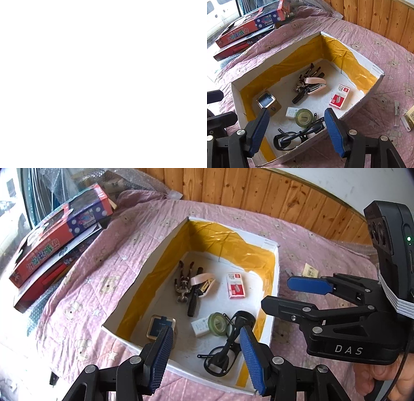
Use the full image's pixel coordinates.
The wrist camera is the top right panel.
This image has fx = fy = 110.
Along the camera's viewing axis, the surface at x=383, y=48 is 42.1 centimetres out.
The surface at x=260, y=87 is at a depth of 32.6 centimetres.
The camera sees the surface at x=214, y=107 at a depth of 35.4 centimetres.
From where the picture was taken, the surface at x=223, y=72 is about 46.1 centimetres away.
